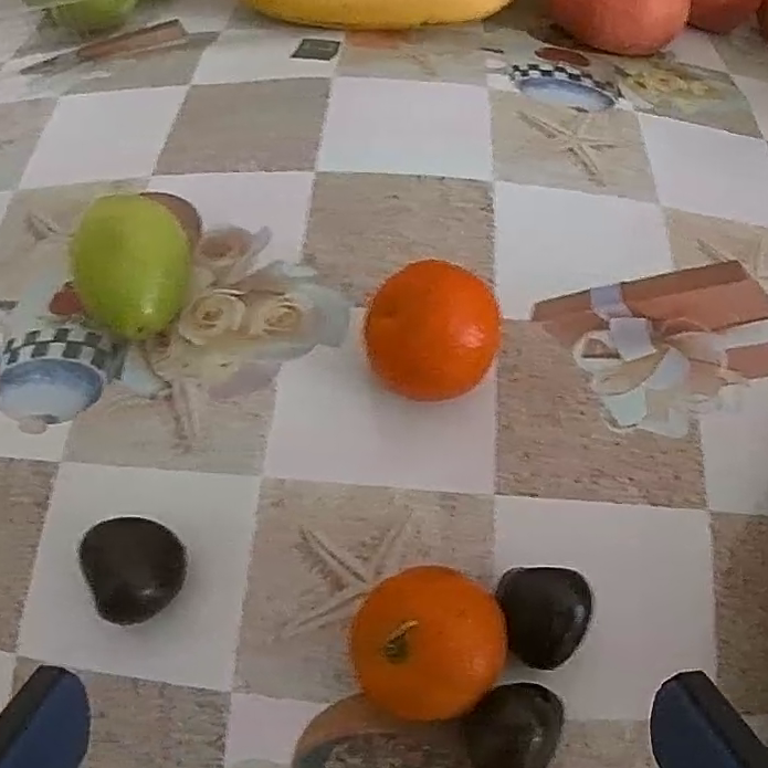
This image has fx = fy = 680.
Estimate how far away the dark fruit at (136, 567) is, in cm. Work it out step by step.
Actual span ≈ 2.7 cm
Endpoints: (116, 518), (155, 614)
Span in the image = √((155 - 116)² + (614 - 518)²) = 104 px
Depth = focal length · actual span / span in the image = 680 · 2.7 / 104 = 17.7 cm
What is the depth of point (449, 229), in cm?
22.6
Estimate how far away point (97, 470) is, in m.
0.197
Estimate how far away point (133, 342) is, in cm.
21.5
